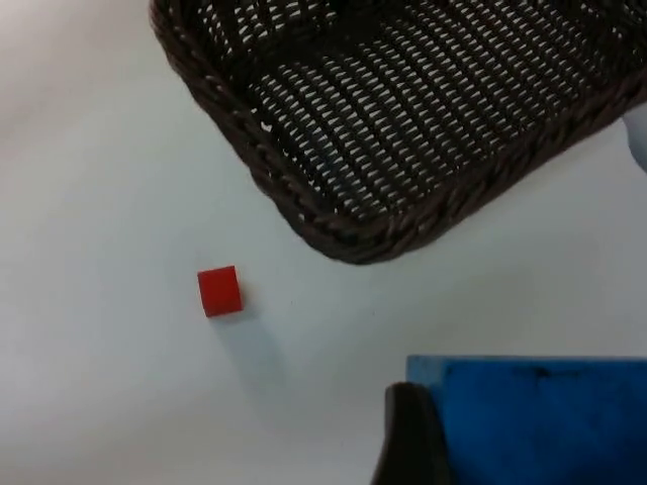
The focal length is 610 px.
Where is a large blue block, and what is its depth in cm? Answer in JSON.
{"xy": [536, 399], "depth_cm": 9.4}
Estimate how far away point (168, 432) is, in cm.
45.3
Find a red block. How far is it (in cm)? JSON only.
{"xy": [219, 291], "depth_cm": 47.3}
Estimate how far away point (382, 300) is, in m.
0.510
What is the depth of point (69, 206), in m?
0.528
